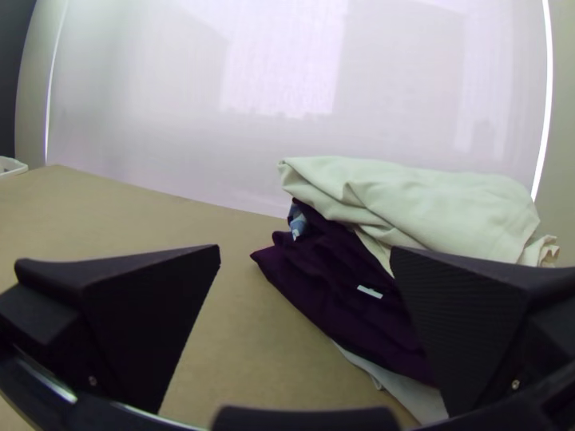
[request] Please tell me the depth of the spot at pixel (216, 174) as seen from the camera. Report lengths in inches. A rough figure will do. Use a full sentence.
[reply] The camera sees the spot at pixel (216, 174) at a depth of 28 in.
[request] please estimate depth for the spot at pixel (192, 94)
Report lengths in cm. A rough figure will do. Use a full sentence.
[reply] Measured from the camera, the spot at pixel (192, 94) is 66 cm away.
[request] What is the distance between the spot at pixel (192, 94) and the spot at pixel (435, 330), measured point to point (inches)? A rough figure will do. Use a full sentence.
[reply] The distance from the spot at pixel (192, 94) to the spot at pixel (435, 330) is 30 in.
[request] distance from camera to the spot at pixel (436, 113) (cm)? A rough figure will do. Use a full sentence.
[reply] Seen from the camera, the spot at pixel (436, 113) lies at a depth of 56 cm.
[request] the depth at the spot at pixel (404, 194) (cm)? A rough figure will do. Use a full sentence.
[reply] The spot at pixel (404, 194) sits 23 cm from the camera.
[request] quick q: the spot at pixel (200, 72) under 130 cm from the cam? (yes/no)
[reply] yes
